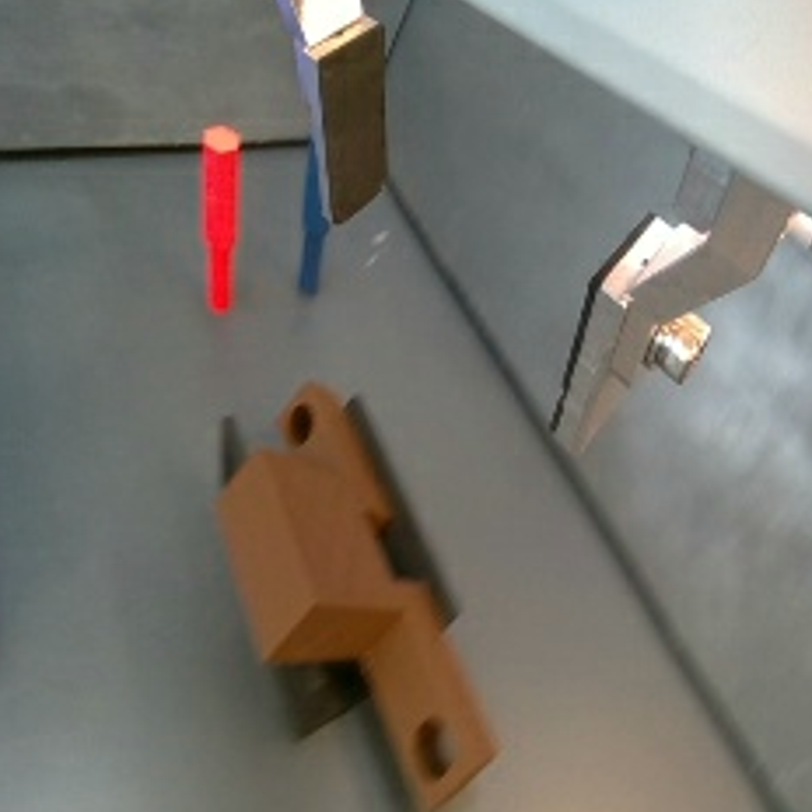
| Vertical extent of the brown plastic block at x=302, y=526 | 9cm |
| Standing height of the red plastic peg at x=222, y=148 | 10cm |
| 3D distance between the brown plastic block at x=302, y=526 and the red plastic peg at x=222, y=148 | 20cm |
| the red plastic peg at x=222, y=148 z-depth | 33cm |
